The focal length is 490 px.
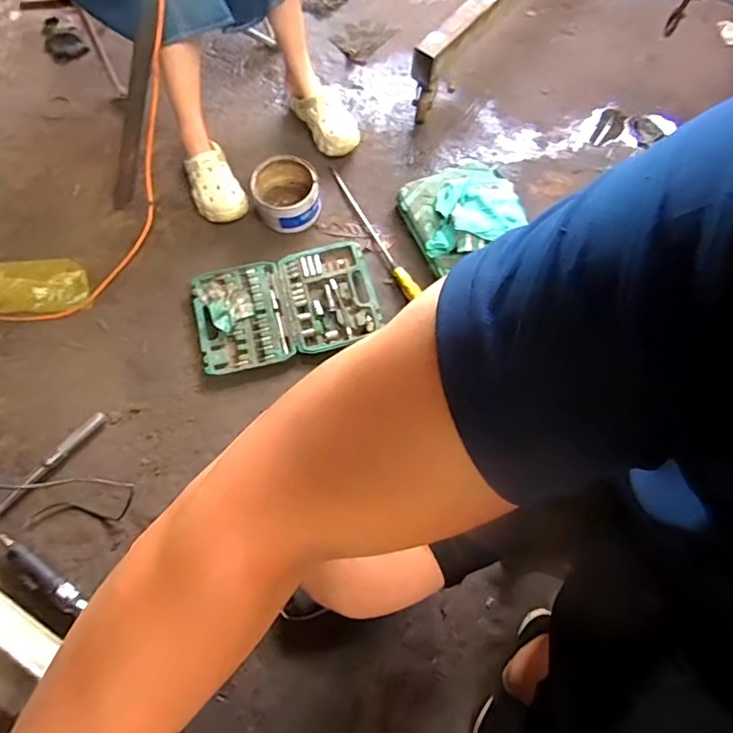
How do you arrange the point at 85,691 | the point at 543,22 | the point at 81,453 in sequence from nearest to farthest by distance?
the point at 85,691 < the point at 81,453 < the point at 543,22

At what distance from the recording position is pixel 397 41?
4.719 feet

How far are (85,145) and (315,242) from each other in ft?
2.169

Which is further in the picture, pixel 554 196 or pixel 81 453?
pixel 554 196

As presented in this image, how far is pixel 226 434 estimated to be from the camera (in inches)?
39.71

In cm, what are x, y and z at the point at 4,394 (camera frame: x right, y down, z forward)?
(-75.7, 5.8, 102.6)

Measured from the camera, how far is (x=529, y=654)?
79.8cm

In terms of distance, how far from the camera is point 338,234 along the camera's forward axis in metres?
1.199

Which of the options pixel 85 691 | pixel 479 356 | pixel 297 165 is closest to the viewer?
pixel 479 356

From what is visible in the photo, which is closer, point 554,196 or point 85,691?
point 85,691

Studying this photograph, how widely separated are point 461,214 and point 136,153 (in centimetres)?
77.3

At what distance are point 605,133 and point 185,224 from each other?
1145mm

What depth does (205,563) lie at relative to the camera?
232 millimetres

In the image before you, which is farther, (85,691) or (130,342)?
(130,342)

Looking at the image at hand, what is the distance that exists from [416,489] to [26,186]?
55.94 inches

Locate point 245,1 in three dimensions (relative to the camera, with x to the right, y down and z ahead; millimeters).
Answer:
(-238, -720, 971)

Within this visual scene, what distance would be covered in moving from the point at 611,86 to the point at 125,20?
1220 mm

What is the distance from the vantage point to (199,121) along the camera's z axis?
1.141 m

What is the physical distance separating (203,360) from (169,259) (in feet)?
0.937

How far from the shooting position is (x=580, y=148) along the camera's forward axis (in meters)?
1.322

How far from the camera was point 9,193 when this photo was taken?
1212 millimetres

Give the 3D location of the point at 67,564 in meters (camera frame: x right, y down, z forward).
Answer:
(-0.541, 0.358, 0.889)

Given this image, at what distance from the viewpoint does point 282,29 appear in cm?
109.8
